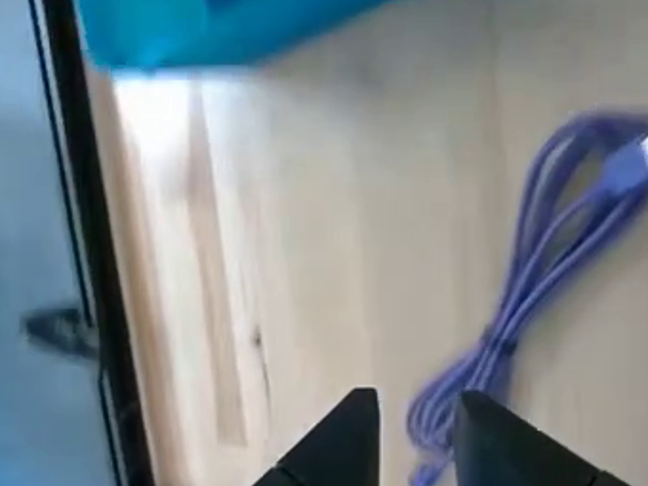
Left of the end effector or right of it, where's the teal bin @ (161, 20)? left
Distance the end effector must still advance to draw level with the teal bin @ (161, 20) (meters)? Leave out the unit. 0.174
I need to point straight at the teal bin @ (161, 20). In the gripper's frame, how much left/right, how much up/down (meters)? 0.090 to the left, 0.085 up
